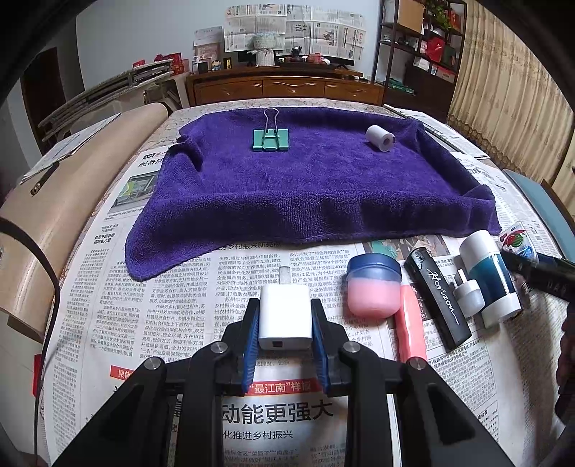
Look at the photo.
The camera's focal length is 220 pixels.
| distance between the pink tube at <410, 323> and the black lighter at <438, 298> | 3.4cm |
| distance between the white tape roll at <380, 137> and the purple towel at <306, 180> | 13.6cm |
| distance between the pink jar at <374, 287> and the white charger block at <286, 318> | 5.4cm |
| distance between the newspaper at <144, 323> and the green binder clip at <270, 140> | 22.5cm |
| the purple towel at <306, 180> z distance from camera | 20.2cm |
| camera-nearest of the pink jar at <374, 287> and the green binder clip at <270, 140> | The pink jar |
